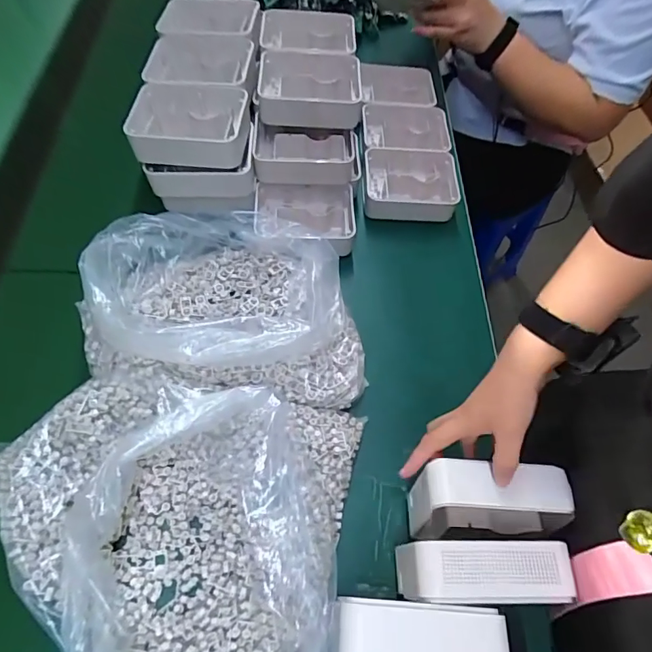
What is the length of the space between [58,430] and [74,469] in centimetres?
3.9

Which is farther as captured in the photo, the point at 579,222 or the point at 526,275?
the point at 526,275

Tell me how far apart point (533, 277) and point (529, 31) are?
776 mm

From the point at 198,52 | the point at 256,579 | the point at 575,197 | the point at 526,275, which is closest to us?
the point at 256,579

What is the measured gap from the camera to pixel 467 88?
881 mm

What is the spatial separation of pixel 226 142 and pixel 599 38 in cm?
56.3

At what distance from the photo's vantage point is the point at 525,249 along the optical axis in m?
1.289

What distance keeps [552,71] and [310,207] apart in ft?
1.483

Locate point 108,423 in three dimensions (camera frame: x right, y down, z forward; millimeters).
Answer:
(-202, 91, 424)

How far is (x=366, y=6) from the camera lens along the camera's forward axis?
796 mm

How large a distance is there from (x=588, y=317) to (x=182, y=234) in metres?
0.421

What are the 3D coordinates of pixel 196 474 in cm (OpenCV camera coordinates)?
(-12.0, 13.8, 42.4)

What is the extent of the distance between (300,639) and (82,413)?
268 millimetres

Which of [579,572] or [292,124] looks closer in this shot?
[579,572]

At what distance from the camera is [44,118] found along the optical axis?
4.532ft

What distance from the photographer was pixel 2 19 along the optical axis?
42.99 inches

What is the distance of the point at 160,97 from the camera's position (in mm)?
531

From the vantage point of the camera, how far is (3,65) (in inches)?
47.22

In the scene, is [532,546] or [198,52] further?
[198,52]

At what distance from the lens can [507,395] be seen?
0.394 metres

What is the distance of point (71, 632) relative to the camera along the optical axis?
0.337 metres

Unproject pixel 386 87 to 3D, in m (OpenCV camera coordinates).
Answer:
(0.096, -0.380, 0.724)

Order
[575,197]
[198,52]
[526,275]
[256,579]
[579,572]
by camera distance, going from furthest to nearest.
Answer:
[526,275]
[575,197]
[198,52]
[256,579]
[579,572]
